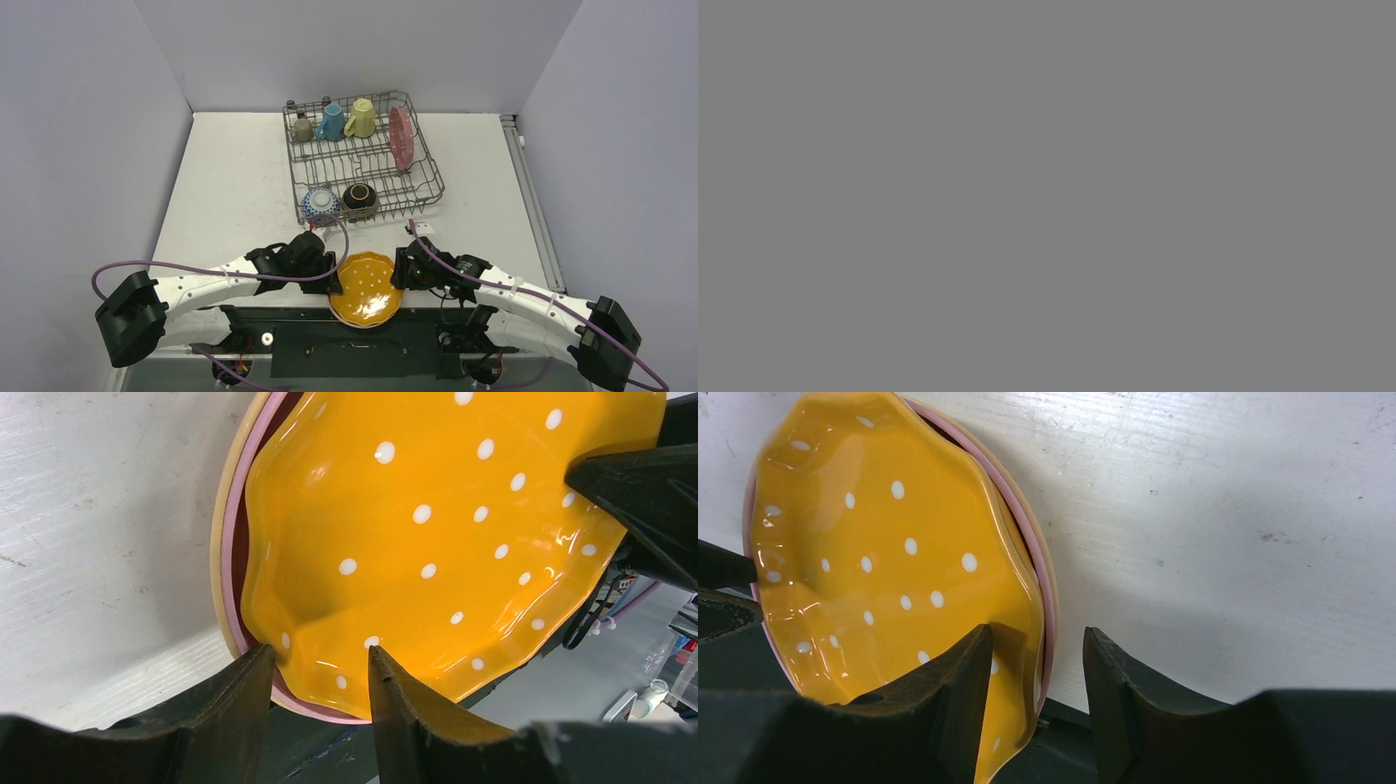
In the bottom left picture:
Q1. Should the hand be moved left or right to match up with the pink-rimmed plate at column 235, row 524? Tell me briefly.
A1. My answer: left.

